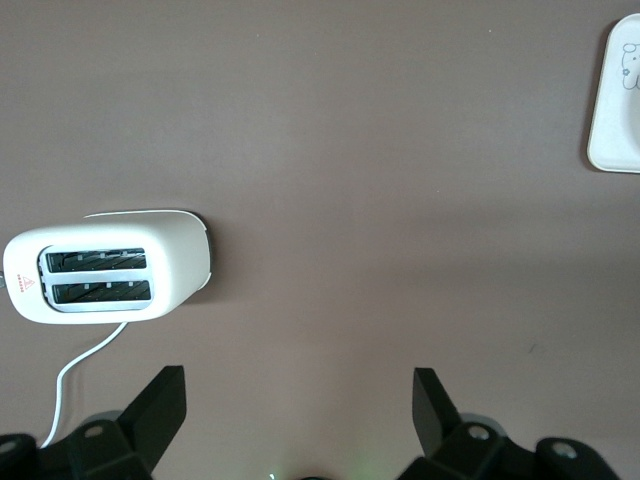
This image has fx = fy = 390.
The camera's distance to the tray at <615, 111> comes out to 58.2 cm.
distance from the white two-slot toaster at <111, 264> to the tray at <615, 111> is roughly 76.5 cm
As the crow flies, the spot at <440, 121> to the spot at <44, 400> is 84.3 cm.
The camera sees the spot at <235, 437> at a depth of 70.6 cm.
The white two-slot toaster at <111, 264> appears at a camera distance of 51.9 cm.
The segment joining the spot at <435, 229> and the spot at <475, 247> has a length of 7.3 cm.
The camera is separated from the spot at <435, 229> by 62.6 cm.
